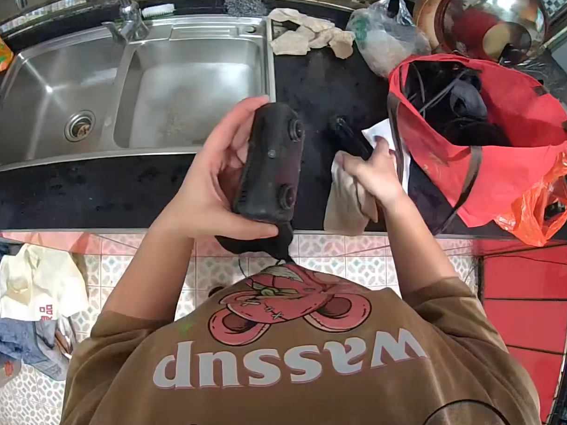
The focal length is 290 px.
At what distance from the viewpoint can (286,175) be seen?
24.2cm

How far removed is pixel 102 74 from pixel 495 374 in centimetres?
107.9

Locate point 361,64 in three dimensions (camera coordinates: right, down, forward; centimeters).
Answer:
(19.9, -36.7, 62.3)

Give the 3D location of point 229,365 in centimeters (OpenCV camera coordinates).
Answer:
(-3.8, 11.2, 18.7)

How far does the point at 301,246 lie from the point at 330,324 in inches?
46.33

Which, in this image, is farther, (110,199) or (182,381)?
(110,199)

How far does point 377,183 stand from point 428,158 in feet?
0.717

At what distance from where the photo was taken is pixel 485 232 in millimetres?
1625

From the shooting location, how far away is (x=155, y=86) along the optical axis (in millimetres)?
636

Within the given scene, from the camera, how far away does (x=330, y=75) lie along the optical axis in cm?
61.4

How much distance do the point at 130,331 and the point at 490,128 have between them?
0.736 m

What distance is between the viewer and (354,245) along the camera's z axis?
1462 millimetres

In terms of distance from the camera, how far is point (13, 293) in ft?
2.277

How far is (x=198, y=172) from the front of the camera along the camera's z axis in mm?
252

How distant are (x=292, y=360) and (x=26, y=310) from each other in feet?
3.925

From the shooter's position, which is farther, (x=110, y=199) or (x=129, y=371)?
(x=110, y=199)

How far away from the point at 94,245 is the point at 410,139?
4.617 feet

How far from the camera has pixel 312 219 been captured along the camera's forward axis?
53.8 cm

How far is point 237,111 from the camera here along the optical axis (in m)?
0.240

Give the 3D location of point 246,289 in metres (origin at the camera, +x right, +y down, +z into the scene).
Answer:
(-0.041, 0.086, 0.310)
